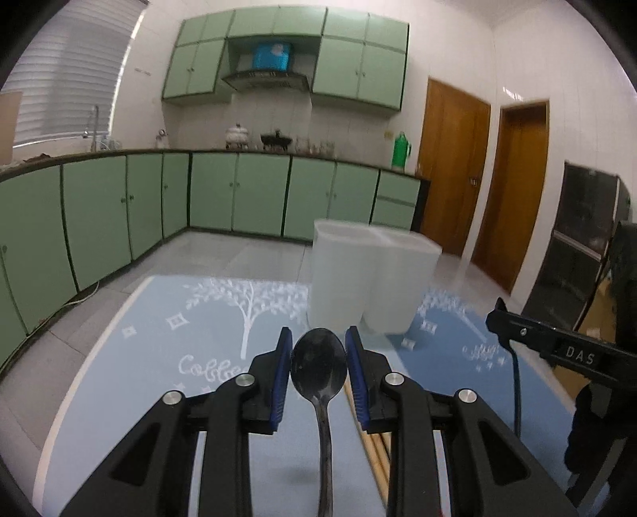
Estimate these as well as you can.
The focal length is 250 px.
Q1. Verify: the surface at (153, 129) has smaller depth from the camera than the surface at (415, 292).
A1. No.

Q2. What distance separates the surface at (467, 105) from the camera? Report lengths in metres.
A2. Approximately 1.96 m.

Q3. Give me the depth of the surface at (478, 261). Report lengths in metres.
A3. Approximately 2.56 m.

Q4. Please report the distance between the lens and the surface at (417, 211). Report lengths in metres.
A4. Approximately 1.99 m.

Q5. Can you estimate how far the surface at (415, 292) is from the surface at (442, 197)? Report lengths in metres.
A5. Approximately 2.67 m.

